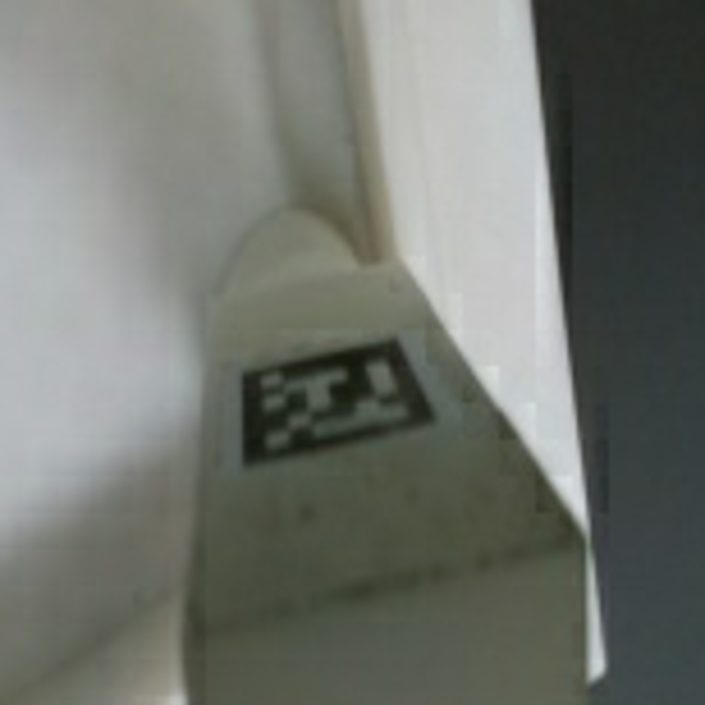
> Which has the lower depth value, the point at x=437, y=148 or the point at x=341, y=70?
The point at x=437, y=148.
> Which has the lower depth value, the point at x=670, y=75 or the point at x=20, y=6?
The point at x=20, y=6.
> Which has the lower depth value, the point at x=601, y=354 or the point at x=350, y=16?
The point at x=350, y=16.
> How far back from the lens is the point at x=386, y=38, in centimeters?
11.8 centimetres.
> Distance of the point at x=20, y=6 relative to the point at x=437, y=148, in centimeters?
7.7 centimetres.
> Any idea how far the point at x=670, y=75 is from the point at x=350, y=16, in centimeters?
7.6 centimetres.
